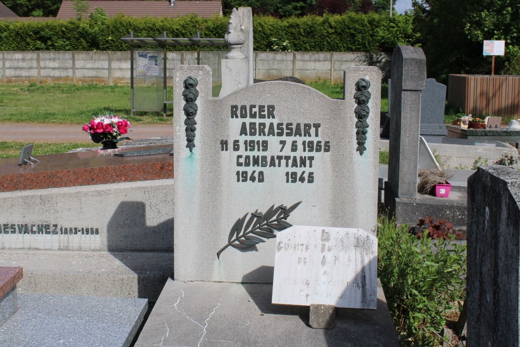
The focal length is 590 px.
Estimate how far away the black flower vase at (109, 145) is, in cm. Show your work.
Edge pixels: (101, 143), (117, 142)
Actual size ≈ 20.5 cm
Size in the image = √((117 − 101)² + (143 − 142)²) = 16 px
Distance = focal length × actual size ÷ size in the image = 590 × 20.5 ÷ 16 = 755.9 cm
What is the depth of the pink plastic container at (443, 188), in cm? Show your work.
Edge pixels: (433, 188), (450, 188)
Actual size ≈ 21.4 cm
Size in the image = 450 − 433 = 17 px
Distance = focal length × actual size ÷ size in the image = 590 × 21.4 ÷ 17 = 742.7 cm
